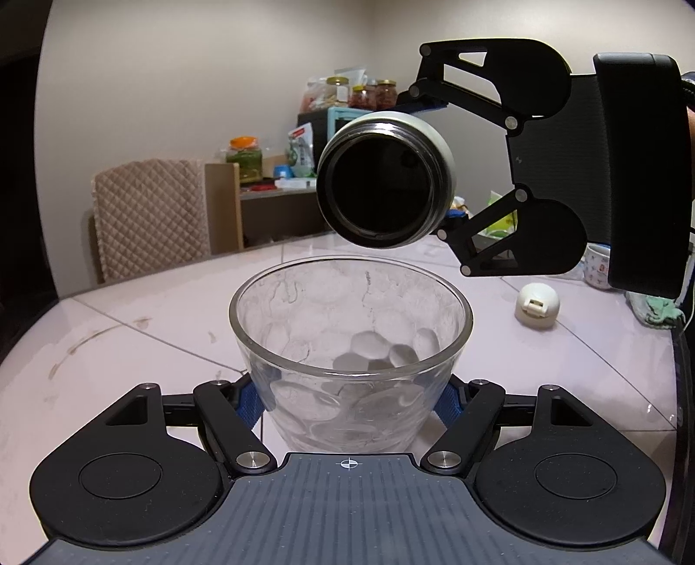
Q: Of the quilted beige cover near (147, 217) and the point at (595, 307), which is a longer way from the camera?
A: quilted beige cover near (147, 217)
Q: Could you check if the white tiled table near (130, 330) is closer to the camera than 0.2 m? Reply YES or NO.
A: NO.
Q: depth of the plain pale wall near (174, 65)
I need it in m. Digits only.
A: 0.924
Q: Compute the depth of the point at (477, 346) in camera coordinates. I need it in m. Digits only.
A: 0.326
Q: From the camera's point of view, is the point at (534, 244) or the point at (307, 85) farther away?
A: point at (307, 85)
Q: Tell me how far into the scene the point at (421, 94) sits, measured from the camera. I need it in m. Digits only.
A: 0.174
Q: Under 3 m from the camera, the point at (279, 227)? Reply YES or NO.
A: YES.
